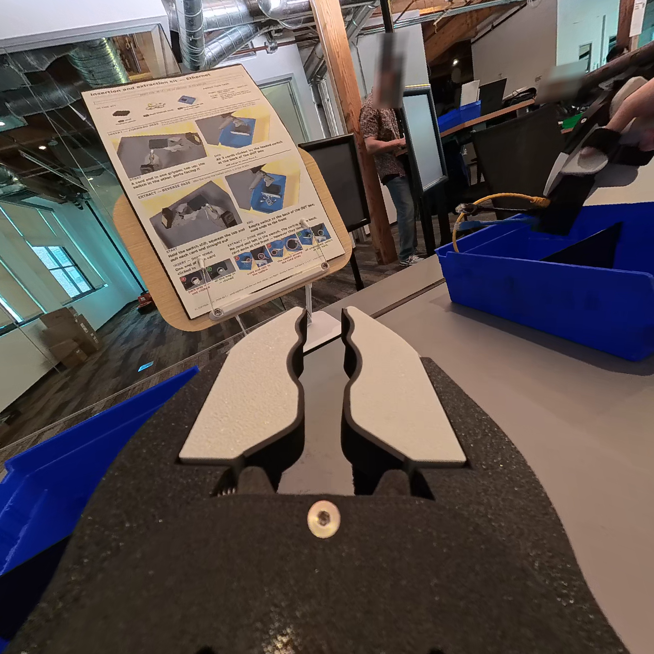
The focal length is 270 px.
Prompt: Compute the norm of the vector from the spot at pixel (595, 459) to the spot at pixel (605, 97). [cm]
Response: 44.7 cm

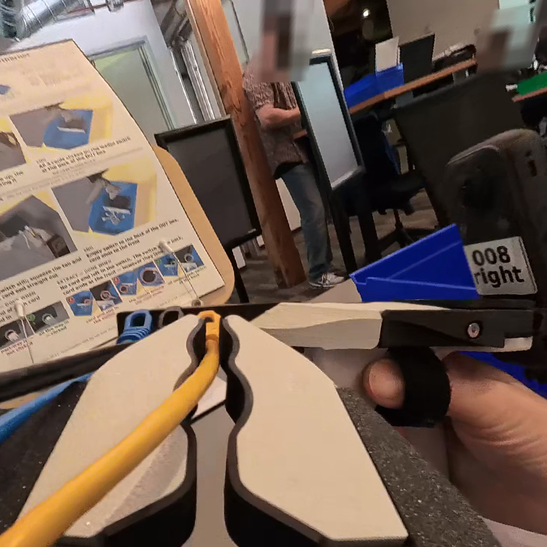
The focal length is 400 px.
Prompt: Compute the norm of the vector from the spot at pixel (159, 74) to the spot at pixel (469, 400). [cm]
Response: 460.8 cm

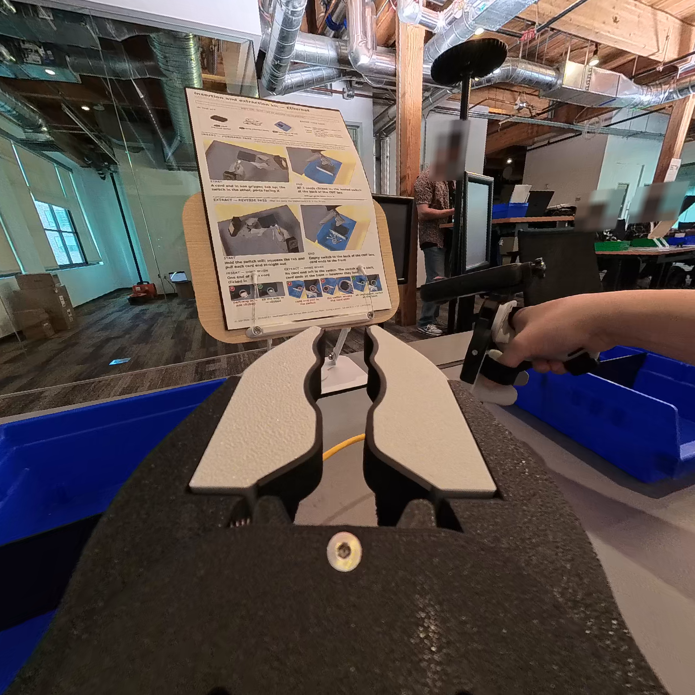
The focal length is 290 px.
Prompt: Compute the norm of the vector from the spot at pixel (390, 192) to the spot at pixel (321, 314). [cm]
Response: 487.2 cm

